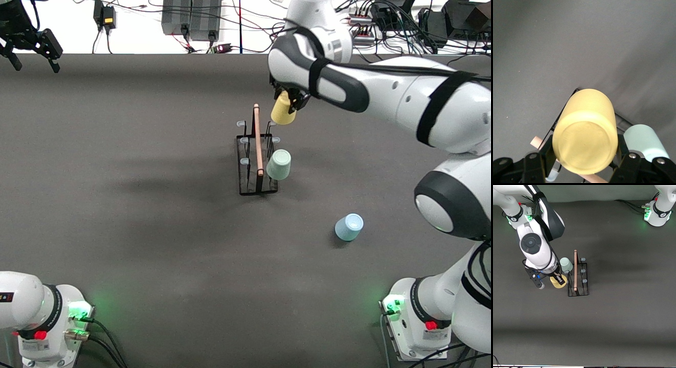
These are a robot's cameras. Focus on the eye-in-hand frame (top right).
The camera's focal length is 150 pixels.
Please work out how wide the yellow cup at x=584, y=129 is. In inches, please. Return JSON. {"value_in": 2.2}
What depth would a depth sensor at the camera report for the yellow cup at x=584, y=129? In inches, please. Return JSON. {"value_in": 5.1}
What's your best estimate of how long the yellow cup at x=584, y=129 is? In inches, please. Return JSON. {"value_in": 3.7}
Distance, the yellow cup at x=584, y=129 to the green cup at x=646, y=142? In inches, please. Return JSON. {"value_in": 6.8}
